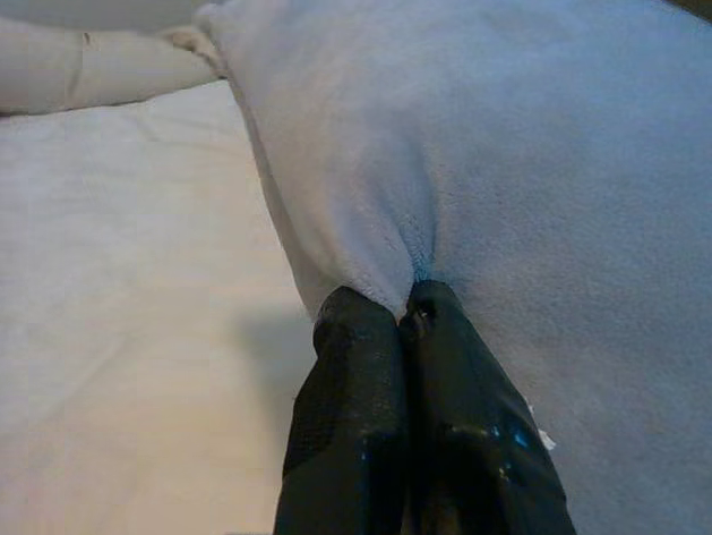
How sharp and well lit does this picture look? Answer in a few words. Dim and slightly soft
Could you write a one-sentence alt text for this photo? A two-fingered gripper pinches the edge of a soft, plush piece of fabric above a pale, sheet-like surface.
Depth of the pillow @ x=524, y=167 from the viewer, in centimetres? Around 10.6 cm.
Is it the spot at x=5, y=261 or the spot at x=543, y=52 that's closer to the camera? I'd say the spot at x=543, y=52.
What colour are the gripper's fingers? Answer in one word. Black
